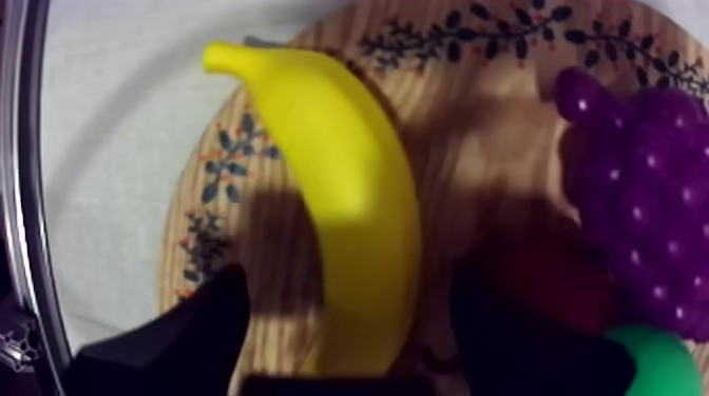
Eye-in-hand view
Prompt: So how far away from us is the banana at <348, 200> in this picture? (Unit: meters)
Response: 0.114 meters

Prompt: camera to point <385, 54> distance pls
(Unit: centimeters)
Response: 13.5 centimeters

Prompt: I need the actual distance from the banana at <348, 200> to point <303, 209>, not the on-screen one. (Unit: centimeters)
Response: 4.1 centimeters

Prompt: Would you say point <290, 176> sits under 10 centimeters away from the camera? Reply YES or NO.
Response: NO

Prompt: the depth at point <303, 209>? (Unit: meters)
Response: 0.150 meters

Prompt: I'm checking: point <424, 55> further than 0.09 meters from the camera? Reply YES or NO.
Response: YES

